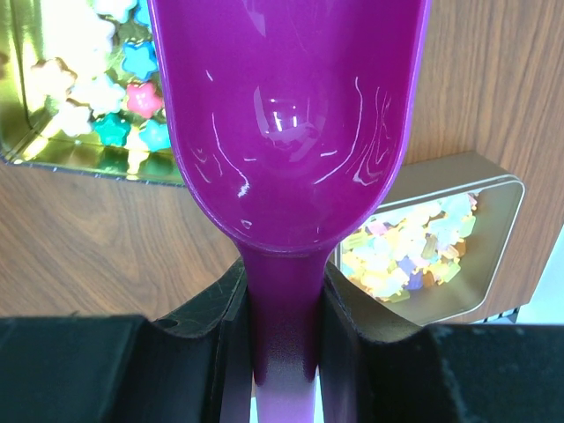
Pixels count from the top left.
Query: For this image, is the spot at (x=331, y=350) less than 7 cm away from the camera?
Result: no
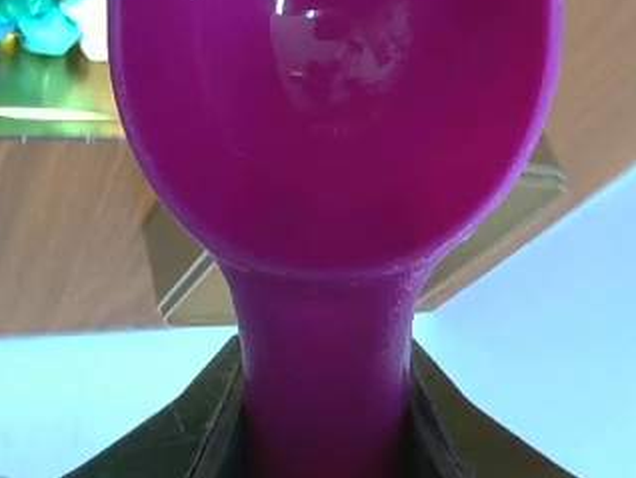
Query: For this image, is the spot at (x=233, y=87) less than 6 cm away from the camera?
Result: no
